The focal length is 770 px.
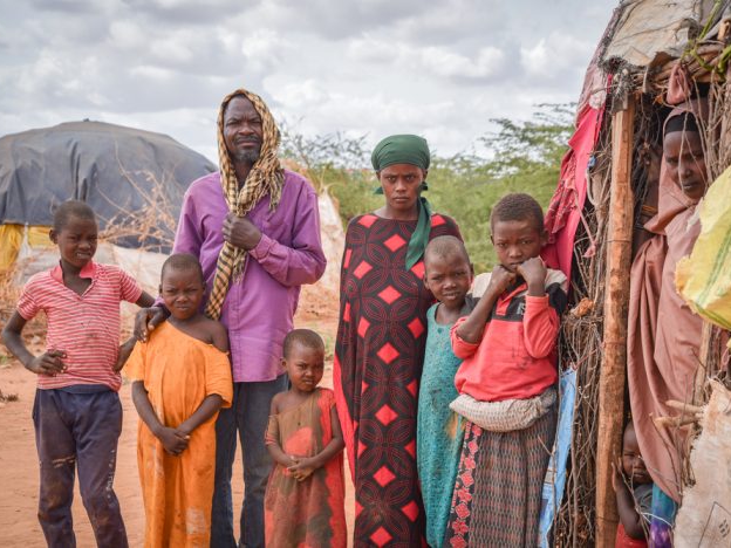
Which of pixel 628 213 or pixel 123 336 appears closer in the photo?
pixel 628 213

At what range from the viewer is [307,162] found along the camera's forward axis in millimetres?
14695

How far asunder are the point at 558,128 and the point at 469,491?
8.44 m

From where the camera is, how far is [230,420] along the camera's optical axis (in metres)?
3.55

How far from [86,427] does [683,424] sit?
2.46 metres

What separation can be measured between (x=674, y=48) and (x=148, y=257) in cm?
1008

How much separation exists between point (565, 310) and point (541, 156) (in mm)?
8199

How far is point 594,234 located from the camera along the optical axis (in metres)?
3.00

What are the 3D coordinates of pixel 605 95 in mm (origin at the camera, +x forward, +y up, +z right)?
(2878, 665, 891)

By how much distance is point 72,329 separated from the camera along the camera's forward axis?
136 inches

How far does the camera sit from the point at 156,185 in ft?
38.8

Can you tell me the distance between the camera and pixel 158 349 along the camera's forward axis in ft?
11.1

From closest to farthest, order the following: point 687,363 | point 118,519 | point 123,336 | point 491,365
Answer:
1. point 687,363
2. point 491,365
3. point 118,519
4. point 123,336

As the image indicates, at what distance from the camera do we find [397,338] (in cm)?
326

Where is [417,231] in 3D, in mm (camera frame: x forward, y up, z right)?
(3308, 183, 223)

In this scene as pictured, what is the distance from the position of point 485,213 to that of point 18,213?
7316mm

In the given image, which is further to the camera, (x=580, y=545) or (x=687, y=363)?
(x=580, y=545)

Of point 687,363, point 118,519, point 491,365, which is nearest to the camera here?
point 687,363

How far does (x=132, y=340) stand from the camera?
3537mm

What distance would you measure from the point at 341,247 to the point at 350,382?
385 inches

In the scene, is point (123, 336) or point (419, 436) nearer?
point (419, 436)

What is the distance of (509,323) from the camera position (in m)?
2.91

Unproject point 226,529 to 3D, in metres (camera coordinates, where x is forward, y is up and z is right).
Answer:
(3.59, -1.19, -0.65)
